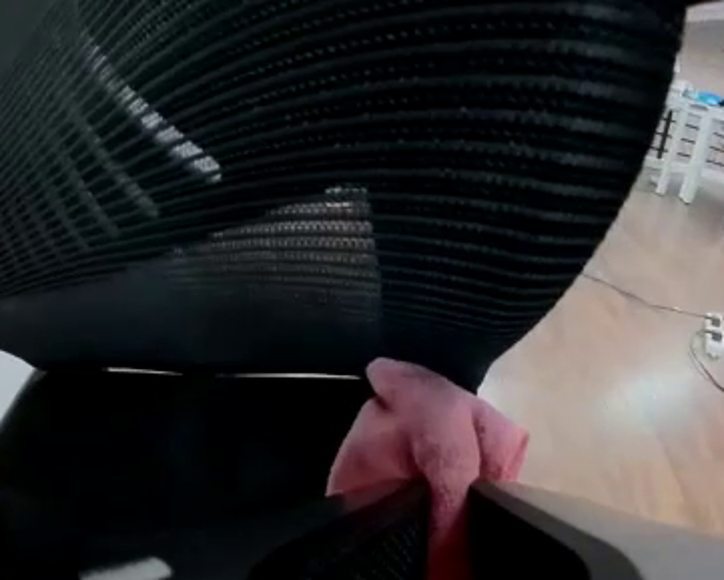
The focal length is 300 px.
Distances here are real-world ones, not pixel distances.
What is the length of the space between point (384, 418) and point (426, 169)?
0.090 metres

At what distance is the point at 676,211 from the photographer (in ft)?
4.266

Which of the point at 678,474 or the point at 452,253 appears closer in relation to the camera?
the point at 452,253

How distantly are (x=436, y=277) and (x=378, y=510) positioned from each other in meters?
0.071

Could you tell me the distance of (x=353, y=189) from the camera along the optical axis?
0.079m

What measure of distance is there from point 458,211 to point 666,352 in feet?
3.205

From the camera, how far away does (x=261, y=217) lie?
9.6 cm

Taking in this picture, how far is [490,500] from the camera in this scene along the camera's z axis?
2.88 inches

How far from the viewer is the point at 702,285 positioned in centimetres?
72.7

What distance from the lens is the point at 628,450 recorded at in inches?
16.21

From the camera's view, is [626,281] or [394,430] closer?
[394,430]

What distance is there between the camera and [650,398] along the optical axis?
480 mm

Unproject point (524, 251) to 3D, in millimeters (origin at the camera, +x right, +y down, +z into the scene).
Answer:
(34, -9, 59)

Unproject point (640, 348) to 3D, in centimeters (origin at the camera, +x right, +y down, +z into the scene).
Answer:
(77.0, 14.8, 60.3)

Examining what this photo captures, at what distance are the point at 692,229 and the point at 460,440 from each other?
2.137 meters

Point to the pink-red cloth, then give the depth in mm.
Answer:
(418, 446), 99 mm

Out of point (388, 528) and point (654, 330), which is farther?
point (654, 330)

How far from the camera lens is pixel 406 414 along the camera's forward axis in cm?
10.9
